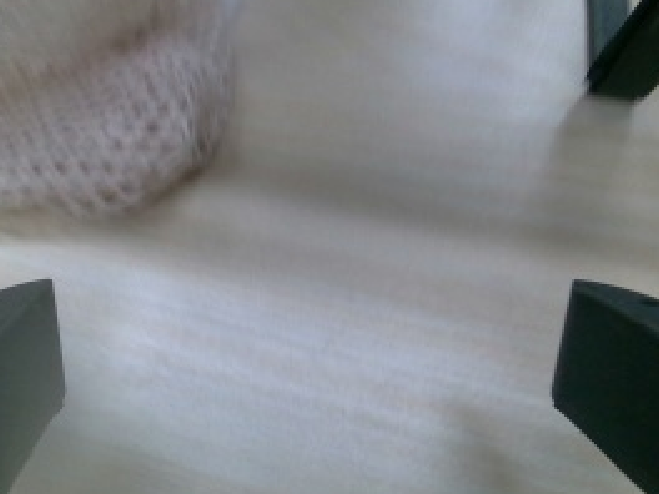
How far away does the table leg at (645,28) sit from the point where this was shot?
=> 0.147 m
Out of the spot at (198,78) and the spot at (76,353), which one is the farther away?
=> the spot at (198,78)
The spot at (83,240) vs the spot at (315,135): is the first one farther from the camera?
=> no
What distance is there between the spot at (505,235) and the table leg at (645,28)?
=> 0.062 m
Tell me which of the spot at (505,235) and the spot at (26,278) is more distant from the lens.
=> the spot at (505,235)
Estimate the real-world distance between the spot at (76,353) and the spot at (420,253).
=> 0.083 m
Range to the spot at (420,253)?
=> 0.135 m
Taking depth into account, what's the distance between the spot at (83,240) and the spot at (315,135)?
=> 0.068 m
